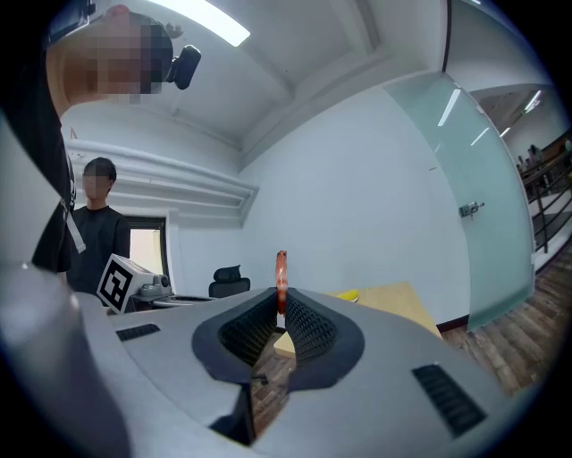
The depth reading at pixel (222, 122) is 185 cm.
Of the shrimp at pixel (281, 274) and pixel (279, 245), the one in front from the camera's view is the shrimp at pixel (281, 274).
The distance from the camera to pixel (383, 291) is 65 cm.
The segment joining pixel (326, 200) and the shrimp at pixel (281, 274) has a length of 126 cm.
